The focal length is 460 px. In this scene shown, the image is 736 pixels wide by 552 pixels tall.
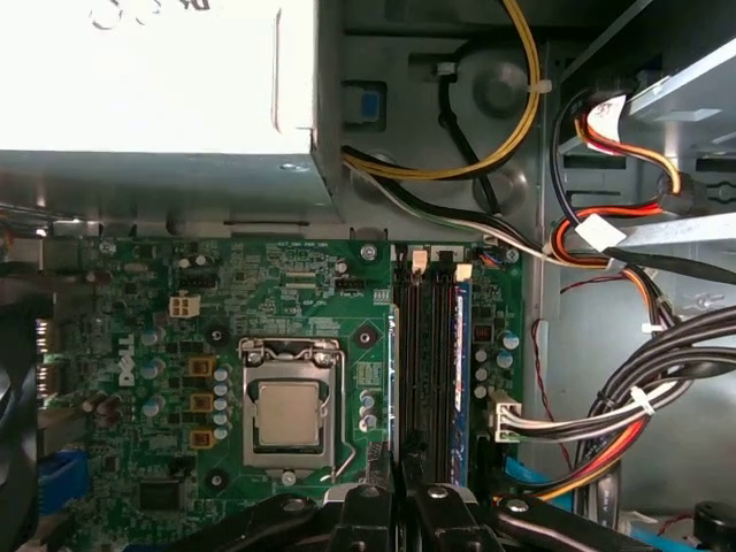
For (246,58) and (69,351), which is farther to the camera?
(69,351)

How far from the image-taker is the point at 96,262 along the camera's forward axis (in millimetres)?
229

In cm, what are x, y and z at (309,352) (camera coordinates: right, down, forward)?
(-2.8, 3.5, 22.7)

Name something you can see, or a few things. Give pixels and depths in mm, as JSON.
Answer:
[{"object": "pale power supply", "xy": [161, 81], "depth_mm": 87}, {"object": "CPU socket", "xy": [289, 412], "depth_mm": 225}]

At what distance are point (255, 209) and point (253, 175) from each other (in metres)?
0.08

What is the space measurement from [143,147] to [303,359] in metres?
0.15

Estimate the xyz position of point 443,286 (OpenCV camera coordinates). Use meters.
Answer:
(0.037, 0.002, 0.223)

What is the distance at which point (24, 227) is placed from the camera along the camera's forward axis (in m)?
0.20

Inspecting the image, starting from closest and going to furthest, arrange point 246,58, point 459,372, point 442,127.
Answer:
point 246,58 < point 459,372 < point 442,127

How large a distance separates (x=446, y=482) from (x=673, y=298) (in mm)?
134

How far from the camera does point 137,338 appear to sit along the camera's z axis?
0.23m

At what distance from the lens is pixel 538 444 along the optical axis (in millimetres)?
245

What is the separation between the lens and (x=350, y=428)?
232 mm

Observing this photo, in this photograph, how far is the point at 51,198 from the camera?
164mm

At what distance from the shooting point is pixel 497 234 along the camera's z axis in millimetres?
224

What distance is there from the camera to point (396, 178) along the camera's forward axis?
21.0cm

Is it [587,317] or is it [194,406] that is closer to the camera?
[194,406]

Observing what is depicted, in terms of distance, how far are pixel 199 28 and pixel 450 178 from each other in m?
0.14
